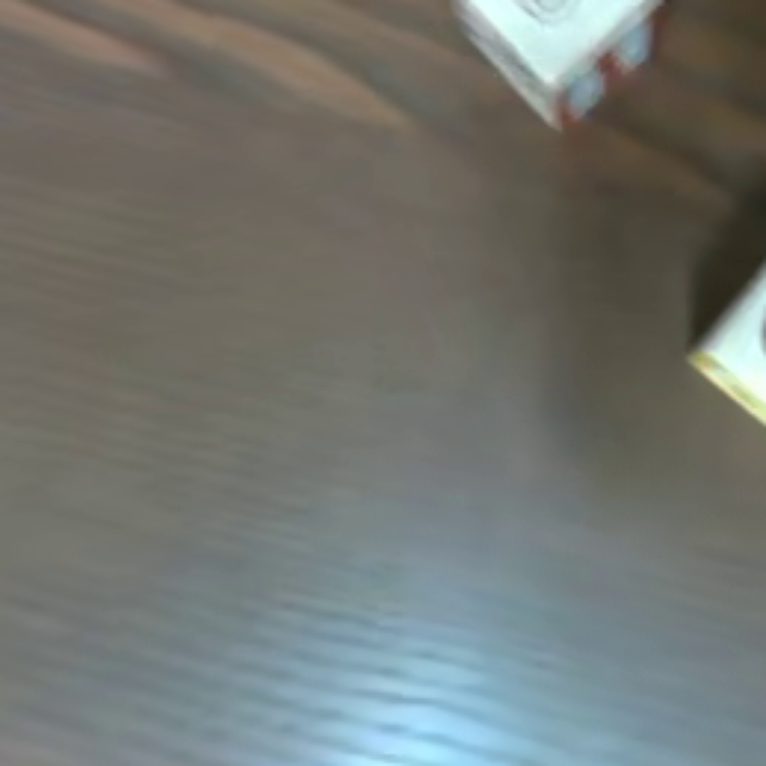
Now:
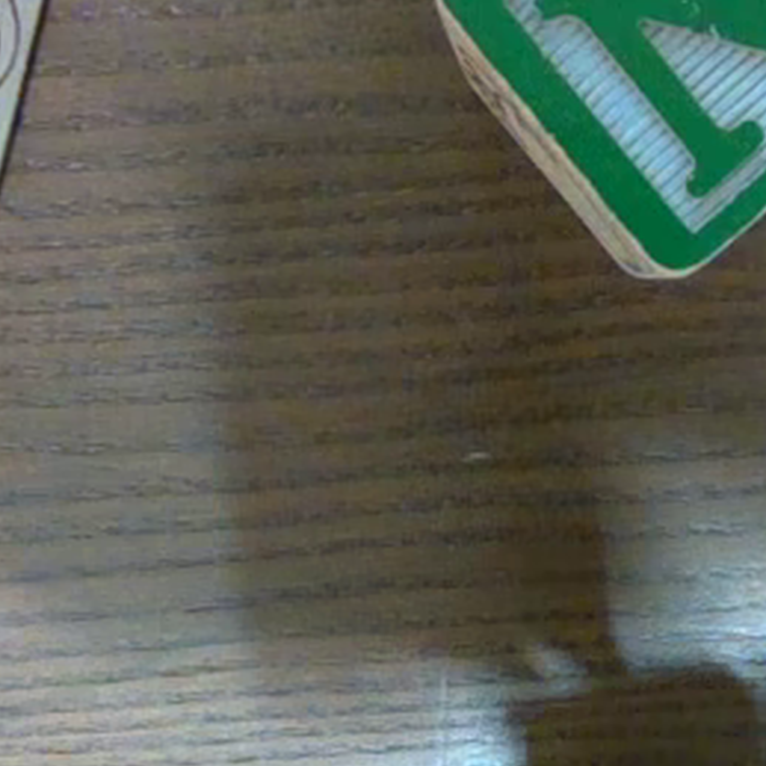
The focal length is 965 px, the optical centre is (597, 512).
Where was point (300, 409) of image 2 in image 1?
out of view
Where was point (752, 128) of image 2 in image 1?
out of view
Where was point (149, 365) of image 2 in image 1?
out of view
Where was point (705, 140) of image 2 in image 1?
out of view
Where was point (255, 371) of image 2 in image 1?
out of view
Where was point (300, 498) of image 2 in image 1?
out of view
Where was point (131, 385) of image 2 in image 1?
out of view
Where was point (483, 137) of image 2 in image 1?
out of view
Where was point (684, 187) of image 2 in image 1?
out of view
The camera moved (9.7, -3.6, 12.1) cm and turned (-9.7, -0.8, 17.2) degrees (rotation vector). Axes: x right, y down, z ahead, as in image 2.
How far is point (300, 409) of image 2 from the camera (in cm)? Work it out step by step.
Same point in image 1: out of view, so can't triangulate
Estimated depth ≈ 10.6 cm
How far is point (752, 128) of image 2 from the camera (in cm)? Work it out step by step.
Same point in image 1: out of view, so can't triangulate
Estimated depth ≈ 7.3 cm
